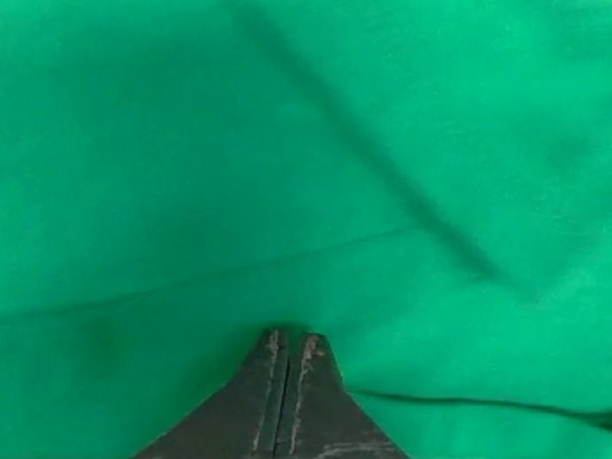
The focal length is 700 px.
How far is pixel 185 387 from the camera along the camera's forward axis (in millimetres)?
156

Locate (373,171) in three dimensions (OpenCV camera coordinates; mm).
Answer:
(15, -12, 150)

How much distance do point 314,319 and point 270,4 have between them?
67mm

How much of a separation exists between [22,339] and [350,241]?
0.07 metres

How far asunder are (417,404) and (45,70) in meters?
0.11

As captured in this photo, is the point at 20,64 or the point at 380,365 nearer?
the point at 20,64

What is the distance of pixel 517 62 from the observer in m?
0.15

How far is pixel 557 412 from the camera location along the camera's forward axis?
173 millimetres

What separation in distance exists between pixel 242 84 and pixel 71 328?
6.3cm

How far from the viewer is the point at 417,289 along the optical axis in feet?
0.52

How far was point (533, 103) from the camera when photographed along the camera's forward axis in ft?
0.49

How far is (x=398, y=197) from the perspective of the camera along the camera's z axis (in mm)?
153

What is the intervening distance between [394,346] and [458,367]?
0.02 metres

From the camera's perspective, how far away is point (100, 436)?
15.6 centimetres

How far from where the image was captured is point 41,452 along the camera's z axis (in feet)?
0.51

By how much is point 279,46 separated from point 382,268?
0.05 metres

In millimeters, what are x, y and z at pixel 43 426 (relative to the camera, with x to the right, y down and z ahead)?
(-58, 44, 153)

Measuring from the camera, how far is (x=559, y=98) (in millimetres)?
151

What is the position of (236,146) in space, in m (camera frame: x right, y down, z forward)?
(-0.014, -0.017, 0.145)

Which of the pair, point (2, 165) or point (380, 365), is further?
point (380, 365)
